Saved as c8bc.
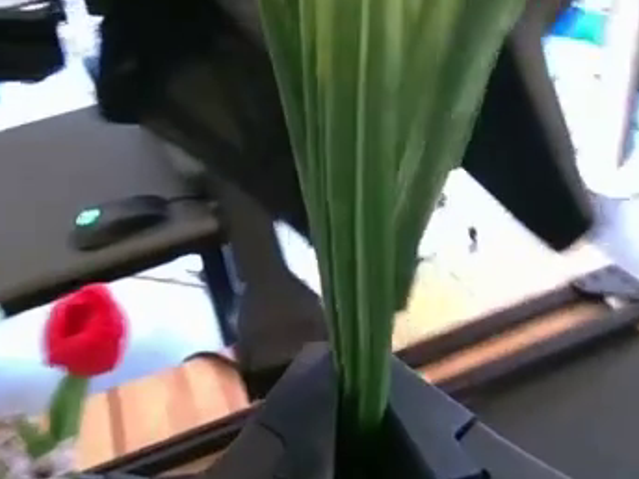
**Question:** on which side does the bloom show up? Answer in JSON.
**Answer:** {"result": "left"}

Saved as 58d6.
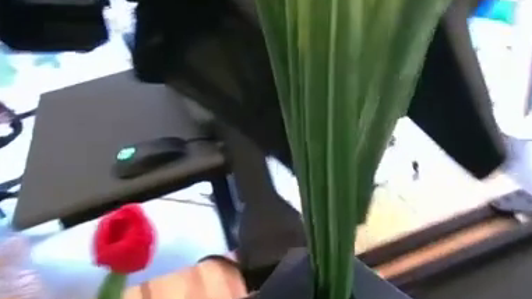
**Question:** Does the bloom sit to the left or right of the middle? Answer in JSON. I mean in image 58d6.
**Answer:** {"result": "left"}

